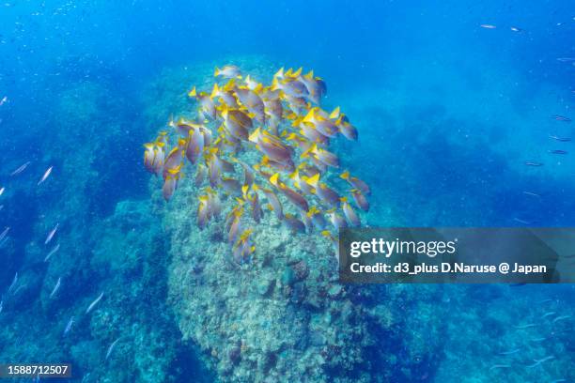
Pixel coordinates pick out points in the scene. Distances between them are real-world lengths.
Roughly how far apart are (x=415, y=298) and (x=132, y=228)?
349 inches

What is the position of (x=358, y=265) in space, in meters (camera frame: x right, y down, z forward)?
(1.33, 1.38, 5.59)

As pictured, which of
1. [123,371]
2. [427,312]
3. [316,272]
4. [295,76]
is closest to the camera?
[295,76]

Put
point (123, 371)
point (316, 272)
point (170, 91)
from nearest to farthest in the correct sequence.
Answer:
point (316, 272) → point (123, 371) → point (170, 91)

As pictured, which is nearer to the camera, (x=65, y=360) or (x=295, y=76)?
(x=295, y=76)

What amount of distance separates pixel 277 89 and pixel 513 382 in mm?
9738

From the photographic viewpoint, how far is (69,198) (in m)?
11.9

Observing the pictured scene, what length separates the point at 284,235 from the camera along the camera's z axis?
5871mm

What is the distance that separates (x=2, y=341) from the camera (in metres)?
9.45

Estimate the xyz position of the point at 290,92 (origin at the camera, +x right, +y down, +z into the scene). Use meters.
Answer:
(0.05, -1.38, 4.15)

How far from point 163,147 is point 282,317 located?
11.2 ft

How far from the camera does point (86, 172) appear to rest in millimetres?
12273

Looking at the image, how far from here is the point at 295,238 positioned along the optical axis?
583 centimetres

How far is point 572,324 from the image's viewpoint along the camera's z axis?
29.8ft

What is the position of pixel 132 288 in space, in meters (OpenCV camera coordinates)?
(-4.01, 2.52, 7.73)

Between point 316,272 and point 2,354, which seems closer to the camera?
point 316,272

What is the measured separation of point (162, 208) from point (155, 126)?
17.9 ft

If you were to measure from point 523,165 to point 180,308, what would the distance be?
19.0 meters

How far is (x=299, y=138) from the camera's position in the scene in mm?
4406

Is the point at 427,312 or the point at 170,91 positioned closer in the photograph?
the point at 427,312

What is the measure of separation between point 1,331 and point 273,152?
12.2m

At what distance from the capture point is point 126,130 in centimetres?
1397

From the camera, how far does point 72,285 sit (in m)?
9.82
